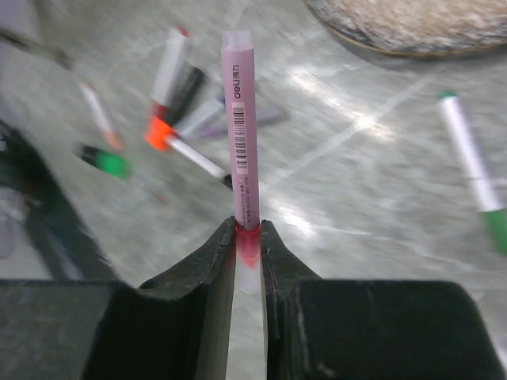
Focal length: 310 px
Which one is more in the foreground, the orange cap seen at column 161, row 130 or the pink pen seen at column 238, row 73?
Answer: the pink pen
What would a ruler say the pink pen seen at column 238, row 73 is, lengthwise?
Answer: ~102mm
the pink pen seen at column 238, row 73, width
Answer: ~10mm
